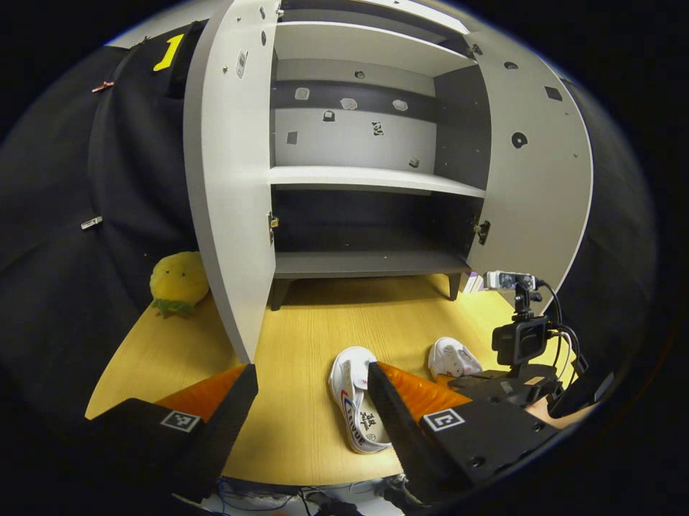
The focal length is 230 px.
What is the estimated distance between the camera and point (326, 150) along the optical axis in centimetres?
58.8

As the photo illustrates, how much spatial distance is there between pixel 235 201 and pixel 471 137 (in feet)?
1.95

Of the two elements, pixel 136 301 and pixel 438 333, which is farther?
pixel 136 301

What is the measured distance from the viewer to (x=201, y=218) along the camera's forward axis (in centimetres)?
13.0

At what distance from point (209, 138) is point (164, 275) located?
18.24 inches

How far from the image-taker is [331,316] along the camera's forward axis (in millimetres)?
493

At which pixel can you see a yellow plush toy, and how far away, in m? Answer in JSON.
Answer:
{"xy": [178, 284], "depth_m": 0.423}

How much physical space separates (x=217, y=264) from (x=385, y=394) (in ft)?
0.49

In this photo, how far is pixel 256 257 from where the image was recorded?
278 mm

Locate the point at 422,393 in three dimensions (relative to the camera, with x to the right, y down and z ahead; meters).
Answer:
(0.045, 0.080, 0.097)

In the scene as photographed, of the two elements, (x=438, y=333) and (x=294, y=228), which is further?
(x=294, y=228)

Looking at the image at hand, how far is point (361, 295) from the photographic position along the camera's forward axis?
57.0 cm

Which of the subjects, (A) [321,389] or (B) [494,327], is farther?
(B) [494,327]

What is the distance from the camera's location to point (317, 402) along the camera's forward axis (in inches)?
11.63

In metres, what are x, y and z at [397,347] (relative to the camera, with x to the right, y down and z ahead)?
(0.113, 0.203, 0.421)

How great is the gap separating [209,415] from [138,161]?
92.2cm

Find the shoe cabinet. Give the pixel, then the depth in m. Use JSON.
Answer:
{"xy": [368, 180], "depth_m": 0.392}

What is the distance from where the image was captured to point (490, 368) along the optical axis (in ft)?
1.18

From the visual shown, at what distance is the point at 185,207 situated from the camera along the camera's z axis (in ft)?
2.12
